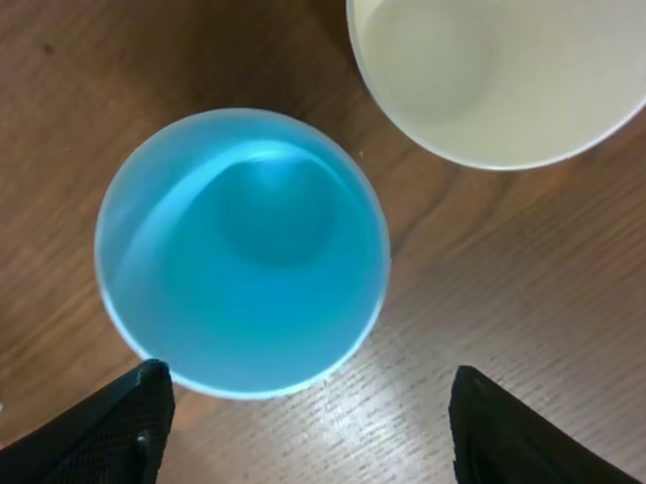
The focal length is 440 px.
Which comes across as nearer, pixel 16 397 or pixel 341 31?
pixel 341 31

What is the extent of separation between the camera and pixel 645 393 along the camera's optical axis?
0.688 feet

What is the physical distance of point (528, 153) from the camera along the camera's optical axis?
0.107 m

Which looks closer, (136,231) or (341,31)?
(136,231)

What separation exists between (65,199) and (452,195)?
0.175m

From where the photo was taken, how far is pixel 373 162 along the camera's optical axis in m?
0.189

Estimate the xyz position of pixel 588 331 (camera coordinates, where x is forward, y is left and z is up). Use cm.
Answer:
(20.4, -12.1, -4.1)

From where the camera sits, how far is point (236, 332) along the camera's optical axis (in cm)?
14.0

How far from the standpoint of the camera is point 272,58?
18.1cm

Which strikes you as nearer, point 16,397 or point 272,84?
point 272,84

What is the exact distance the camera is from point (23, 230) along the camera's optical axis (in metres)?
0.199

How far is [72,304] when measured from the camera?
20.6cm

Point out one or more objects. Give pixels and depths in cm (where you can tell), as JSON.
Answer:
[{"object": "blue cup", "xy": [242, 253], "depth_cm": 19.0}, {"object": "cream cup", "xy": [522, 74]}]

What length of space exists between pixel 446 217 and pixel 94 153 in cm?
15.9

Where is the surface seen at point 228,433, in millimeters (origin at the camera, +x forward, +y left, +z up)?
(220, 48, -97)

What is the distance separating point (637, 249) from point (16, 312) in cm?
29.0

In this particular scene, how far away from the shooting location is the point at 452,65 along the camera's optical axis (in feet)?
0.589

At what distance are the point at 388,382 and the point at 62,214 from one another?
6.80 inches
